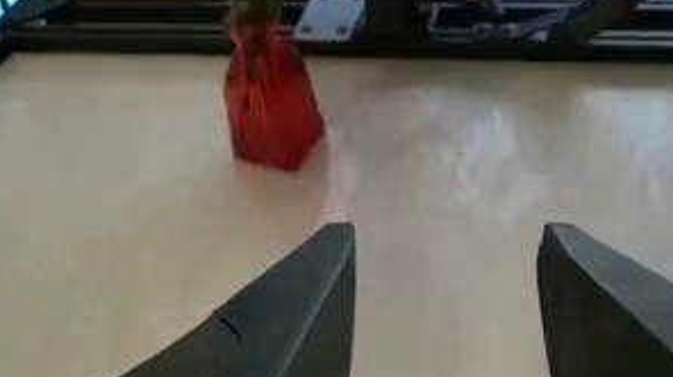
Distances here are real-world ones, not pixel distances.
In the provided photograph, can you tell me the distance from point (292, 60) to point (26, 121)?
0.25 meters

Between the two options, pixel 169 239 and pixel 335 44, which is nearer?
pixel 169 239

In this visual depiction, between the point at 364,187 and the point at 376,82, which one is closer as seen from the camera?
the point at 364,187

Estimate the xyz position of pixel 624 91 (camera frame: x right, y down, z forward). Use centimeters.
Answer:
(21.5, -7.2, 53.4)

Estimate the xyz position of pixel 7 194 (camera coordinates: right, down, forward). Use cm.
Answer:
(-23.4, 0.3, 54.2)

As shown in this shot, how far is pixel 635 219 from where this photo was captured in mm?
447

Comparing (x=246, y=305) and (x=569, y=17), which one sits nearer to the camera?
(x=246, y=305)

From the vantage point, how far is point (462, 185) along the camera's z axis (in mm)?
488

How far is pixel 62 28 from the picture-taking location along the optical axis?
0.68 m

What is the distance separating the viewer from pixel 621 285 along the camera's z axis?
3.30 inches

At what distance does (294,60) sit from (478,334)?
0.21 meters

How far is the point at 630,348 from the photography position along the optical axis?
0.243 feet

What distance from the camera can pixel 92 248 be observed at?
1.611ft

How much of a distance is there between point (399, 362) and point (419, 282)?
5.5 cm

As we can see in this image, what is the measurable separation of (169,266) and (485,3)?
326 mm

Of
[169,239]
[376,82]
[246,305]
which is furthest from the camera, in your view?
[376,82]

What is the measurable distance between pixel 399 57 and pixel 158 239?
9.67 inches

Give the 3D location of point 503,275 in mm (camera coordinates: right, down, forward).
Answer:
(98, 51, 430)

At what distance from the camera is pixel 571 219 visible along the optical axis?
0.45 metres

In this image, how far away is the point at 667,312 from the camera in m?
0.08

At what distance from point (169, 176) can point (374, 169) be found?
0.481 ft

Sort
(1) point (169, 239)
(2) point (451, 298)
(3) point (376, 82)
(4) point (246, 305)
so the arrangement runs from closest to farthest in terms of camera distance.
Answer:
(4) point (246, 305)
(2) point (451, 298)
(1) point (169, 239)
(3) point (376, 82)

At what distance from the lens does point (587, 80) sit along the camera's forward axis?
548 mm
